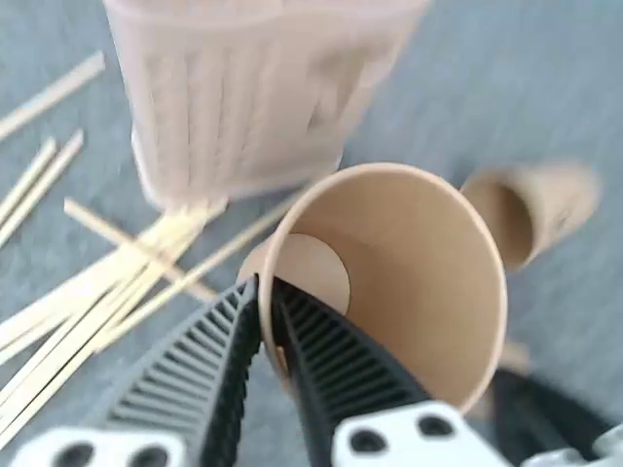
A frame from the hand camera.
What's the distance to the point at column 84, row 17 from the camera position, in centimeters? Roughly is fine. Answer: Approx. 32 centimeters.
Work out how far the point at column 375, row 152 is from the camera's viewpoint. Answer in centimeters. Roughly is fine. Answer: Approx. 31 centimeters.
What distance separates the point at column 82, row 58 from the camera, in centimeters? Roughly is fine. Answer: Approx. 30 centimeters.
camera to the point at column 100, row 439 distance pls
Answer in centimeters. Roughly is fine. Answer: Approx. 7 centimeters.
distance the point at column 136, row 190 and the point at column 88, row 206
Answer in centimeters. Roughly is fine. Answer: Approx. 3 centimeters.
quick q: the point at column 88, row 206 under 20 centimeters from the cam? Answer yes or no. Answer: No.
